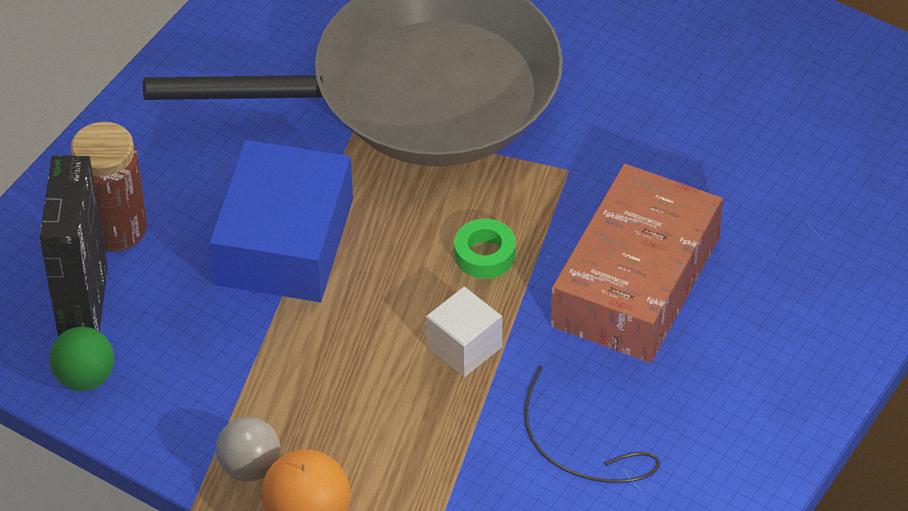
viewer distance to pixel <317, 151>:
9.3 ft
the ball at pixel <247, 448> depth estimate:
8.6 ft
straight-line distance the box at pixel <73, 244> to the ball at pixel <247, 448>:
0.8 ft
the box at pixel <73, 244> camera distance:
8.7 ft
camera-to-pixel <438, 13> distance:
9.9 ft
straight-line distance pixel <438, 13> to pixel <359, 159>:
0.6 ft
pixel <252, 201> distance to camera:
9.2 ft
